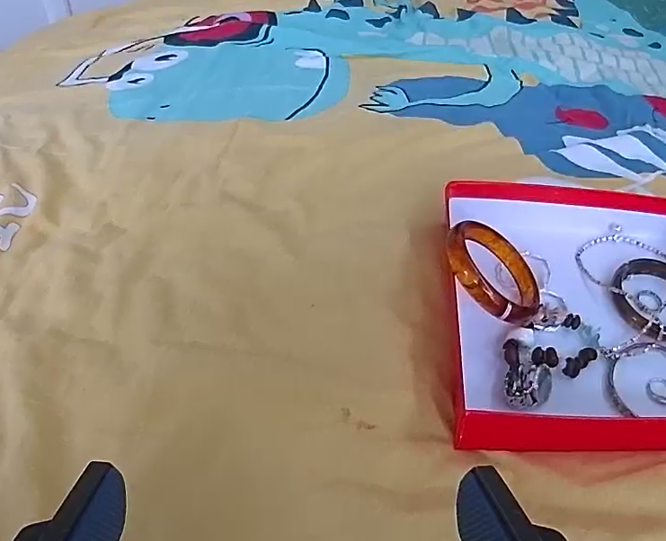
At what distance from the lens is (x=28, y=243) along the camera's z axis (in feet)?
1.476

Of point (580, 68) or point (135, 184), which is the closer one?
point (135, 184)

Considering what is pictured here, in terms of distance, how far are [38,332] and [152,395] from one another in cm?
11.9

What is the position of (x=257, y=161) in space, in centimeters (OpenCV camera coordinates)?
(-6.9, -10.3, 51.1)

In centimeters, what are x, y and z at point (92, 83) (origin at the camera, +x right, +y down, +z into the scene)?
(-34.9, -28.6, 73.6)

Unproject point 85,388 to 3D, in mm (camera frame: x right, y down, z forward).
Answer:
(-156, 73, 320)

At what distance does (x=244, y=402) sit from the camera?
1.023ft

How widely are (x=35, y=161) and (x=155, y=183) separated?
183mm

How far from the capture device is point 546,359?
12.14 inches

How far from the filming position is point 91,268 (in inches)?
16.40

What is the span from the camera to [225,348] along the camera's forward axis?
13.59 inches

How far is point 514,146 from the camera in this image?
505 millimetres

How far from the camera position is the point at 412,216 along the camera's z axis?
437 mm

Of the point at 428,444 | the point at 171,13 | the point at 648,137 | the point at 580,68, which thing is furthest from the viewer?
the point at 171,13

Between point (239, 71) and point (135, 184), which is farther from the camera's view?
point (239, 71)

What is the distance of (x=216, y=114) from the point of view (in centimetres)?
59.8

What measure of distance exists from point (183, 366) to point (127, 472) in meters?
0.080

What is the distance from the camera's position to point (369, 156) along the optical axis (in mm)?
508

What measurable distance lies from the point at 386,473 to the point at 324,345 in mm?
97

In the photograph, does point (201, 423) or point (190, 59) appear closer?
point (201, 423)

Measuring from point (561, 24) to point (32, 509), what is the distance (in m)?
0.974

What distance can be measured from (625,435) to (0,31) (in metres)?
2.481

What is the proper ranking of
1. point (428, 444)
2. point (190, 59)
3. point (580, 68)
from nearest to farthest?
point (428, 444)
point (580, 68)
point (190, 59)
